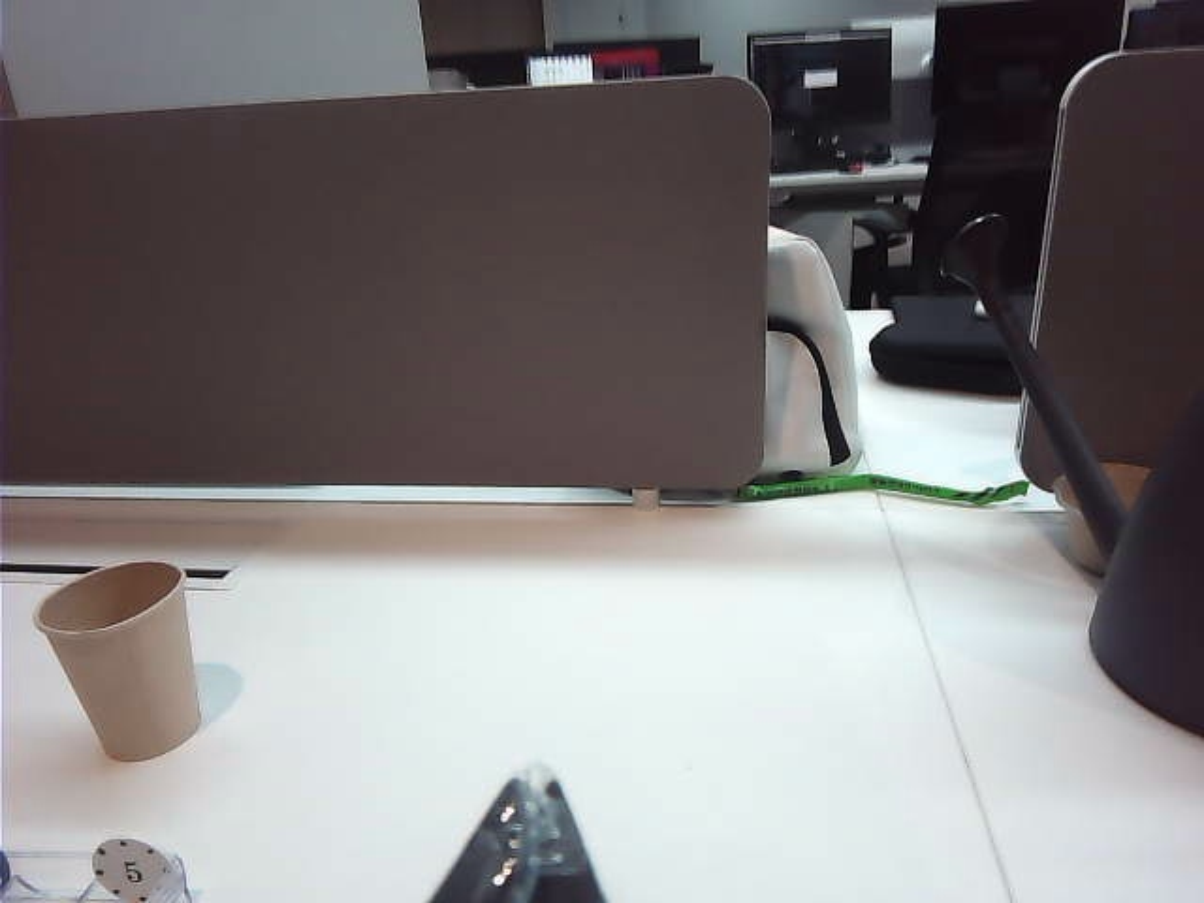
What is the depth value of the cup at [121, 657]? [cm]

45.0 cm

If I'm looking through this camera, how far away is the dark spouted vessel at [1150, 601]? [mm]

469 mm

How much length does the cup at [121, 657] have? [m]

0.111 m

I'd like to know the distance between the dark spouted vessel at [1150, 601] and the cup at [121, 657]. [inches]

21.7 in

